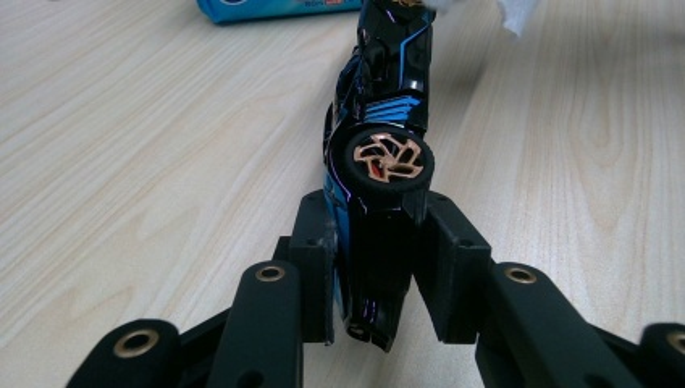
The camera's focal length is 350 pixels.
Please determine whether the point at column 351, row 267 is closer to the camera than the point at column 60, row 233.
Yes.

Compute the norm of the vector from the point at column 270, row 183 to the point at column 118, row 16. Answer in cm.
23.7

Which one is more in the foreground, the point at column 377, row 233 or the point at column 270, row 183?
point at column 377, row 233

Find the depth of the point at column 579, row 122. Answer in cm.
18.1

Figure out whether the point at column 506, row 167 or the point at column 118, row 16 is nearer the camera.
point at column 506, row 167

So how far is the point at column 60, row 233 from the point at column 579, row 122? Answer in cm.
25.6

